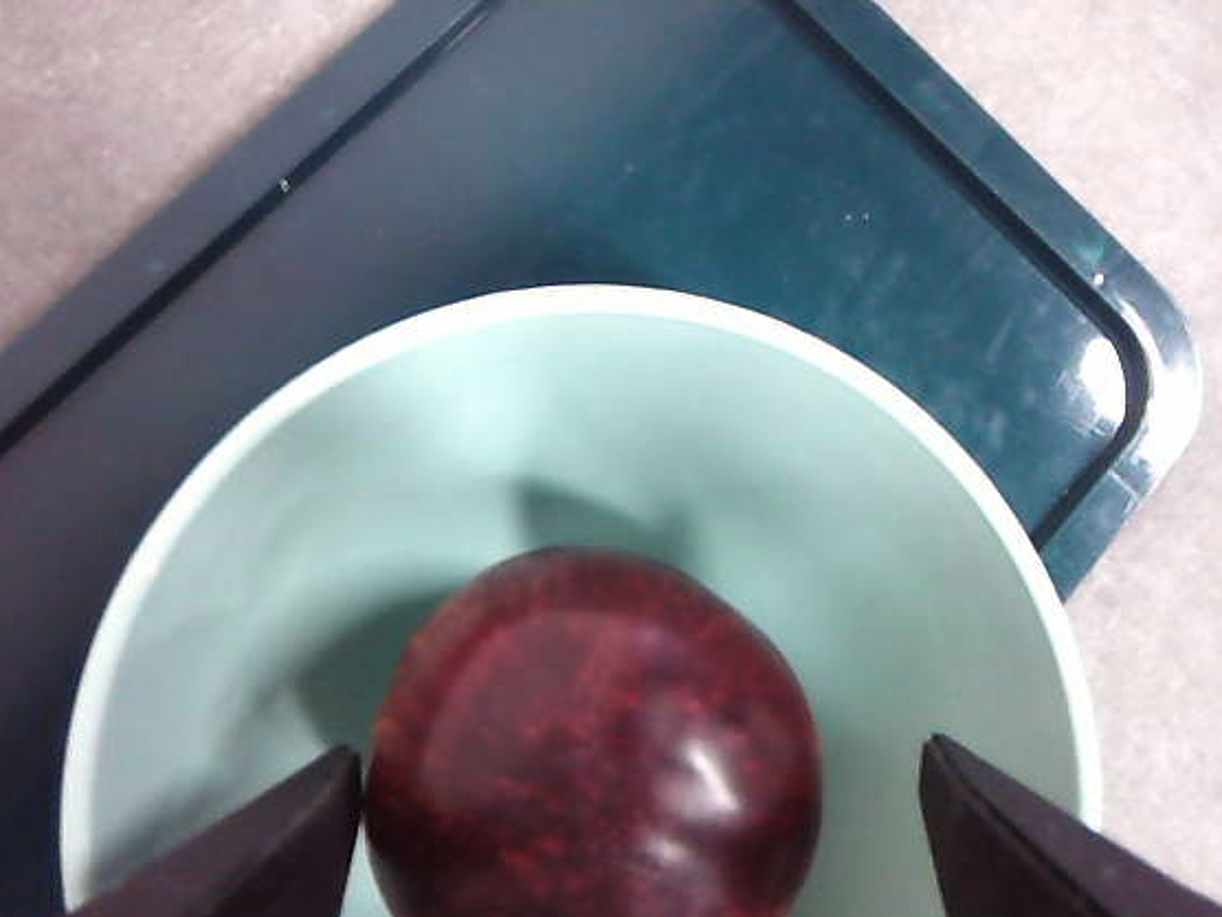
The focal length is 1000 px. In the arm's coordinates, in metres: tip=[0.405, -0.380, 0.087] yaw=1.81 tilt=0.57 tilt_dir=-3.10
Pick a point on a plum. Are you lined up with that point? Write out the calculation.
Plum: pixel (640, 755)
Where the gripper would land: (653, 769)
Gap right in the picture ≈ -0.004 m
Gap up in the picture ≈ 0.002 m
Picture right, in the arm's axes = (cos(yaw), sin(yaw)) = (cos(1.81), sin(1.81)) = (-0.237, 0.972)
Picture up, in the arm's axes = (-sin(yaw), cos(yaw)) = (-0.972, -0.237)
Move = gap right × picture right + gap up × picture up = -0.004 × (-0.237, 0.972) + 0.002 × (-0.972, -0.237) = (-0.001, -0.004) m
Target = tip + move = (0.405, -0.380) + (-0.001, -0.004) = (0.404, -0.384) m
Distance to move = √((-0.001)² + (-0.004)²) = 0.004 m
Lined up (within 0.02 m)? 0.004 < 0.02, so yes
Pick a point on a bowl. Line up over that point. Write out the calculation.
Bowl: pixel (915, 506)
Where the gripper would land: (653, 769)
Gap right in the picture ≈ 0.036 m
Gap up in the picture ≈ 0.035 m
Picture right, in the arm's axes = (cos(yaw), sin(yaw)) = (cos(1.81), sin(1.81)) = (-0.237, 0.972)
Picture up, in the arm's axes = (-sin(yaw), cos(yaw)) = (-0.972, -0.237)
Move = gap right × picture right + gap up × picture up = 0.036 × (-0.237, 0.972) + 0.035 × (-0.972, -0.237) = (-0.043, 0.027) m
Target = tip + move = (0.405, -0.380) + (-0.043, 0.027) = (0.362, -0.353) m
Distance to move = √((-0.043)² + 0.027²) = 0.051 m
Lined up to begin with (within 0.02 m)? 0.051 ≥ 0.02, so no
